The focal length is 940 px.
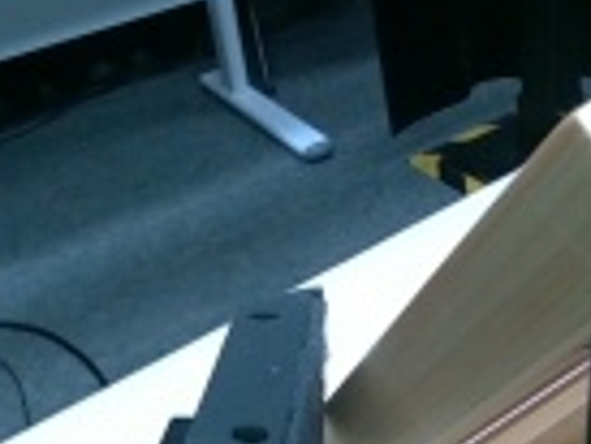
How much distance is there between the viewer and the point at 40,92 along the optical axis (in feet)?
7.288

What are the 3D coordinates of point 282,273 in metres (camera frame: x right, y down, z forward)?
(-0.018, 0.089, 1.576)

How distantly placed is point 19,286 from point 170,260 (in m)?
0.256

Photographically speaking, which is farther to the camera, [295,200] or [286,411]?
[295,200]

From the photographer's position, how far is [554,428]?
11.54 inches

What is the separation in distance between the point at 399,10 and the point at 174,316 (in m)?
0.638

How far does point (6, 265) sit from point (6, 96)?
1.961ft

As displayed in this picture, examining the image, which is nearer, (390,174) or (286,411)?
(286,411)

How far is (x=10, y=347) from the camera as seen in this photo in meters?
1.497

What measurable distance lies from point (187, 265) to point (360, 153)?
1.538ft

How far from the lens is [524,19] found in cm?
158.0

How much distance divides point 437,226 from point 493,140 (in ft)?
4.328

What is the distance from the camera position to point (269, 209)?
5.771ft

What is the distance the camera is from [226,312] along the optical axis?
1.502 m

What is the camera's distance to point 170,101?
219.9 cm

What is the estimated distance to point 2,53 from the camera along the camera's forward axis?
188.1 centimetres

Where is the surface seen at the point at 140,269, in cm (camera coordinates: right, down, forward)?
(-26.1, 8.4, 163.5)

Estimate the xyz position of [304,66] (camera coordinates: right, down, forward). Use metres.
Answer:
(0.027, -0.364, 2.289)

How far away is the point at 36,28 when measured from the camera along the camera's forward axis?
6.224 feet

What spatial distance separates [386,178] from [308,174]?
0.154 meters
